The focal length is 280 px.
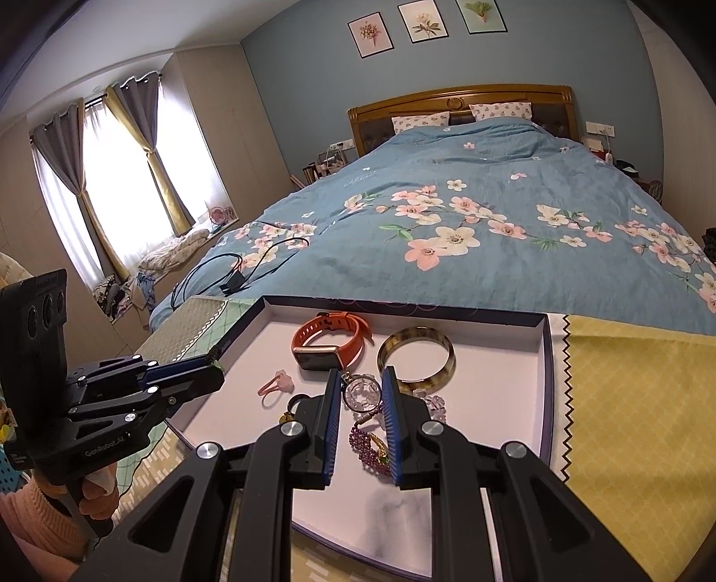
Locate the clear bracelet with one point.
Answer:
(362, 394)

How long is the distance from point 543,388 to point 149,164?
9.265ft

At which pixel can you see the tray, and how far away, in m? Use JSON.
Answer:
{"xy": [548, 358], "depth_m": 0.151}

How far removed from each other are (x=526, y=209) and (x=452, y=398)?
629 mm

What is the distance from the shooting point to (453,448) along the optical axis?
0.068 metres

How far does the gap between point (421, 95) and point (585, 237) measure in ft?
6.102

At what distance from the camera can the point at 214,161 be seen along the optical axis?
74.98 inches

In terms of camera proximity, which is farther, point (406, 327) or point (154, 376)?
point (406, 327)

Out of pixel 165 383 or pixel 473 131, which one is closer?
pixel 165 383

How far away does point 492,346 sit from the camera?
202mm

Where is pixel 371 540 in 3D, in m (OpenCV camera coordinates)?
(0.007, 0.134, 0.119)

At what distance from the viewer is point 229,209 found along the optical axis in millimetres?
2227

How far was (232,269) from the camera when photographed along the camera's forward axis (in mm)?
746

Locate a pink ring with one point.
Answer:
(275,384)

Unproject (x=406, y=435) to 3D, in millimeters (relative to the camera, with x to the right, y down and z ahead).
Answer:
(14, 38, 77)

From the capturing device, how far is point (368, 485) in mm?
148

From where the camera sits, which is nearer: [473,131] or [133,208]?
[473,131]

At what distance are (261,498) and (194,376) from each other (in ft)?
0.409

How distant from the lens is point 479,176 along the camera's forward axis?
770 mm

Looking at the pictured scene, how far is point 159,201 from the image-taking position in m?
1.863
